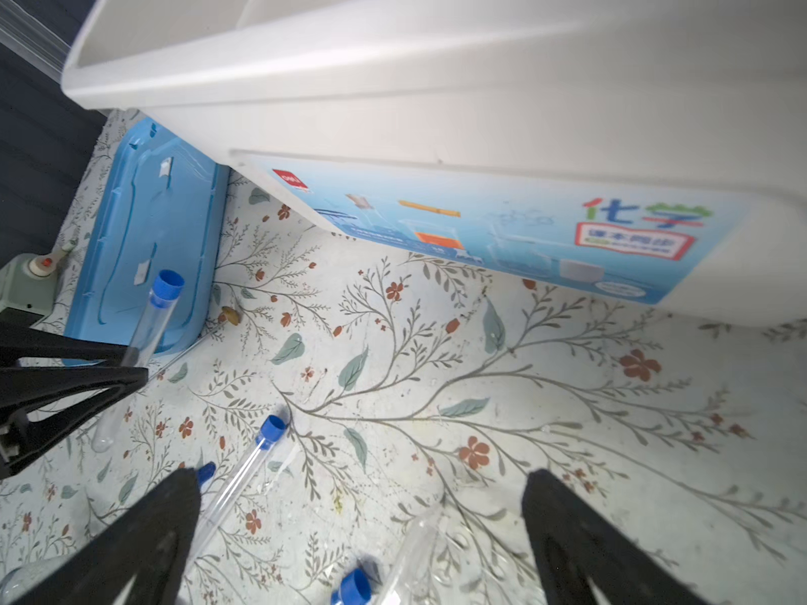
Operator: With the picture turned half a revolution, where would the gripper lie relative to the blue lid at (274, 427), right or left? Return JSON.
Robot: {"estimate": "left"}
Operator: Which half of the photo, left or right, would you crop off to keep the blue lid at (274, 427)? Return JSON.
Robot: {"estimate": "right"}
